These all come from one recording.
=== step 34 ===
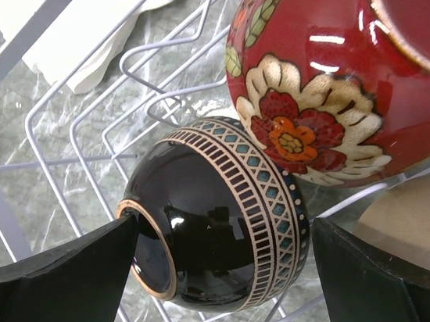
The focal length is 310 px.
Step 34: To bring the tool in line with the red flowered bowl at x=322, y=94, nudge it right.
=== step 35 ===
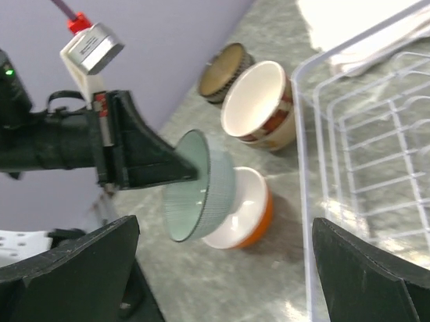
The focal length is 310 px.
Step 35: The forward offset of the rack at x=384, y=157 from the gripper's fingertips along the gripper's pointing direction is 0.179 m.
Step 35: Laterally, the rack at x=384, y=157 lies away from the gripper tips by 0.183 m to the right.
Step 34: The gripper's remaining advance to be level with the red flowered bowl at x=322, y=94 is 0.006 m.
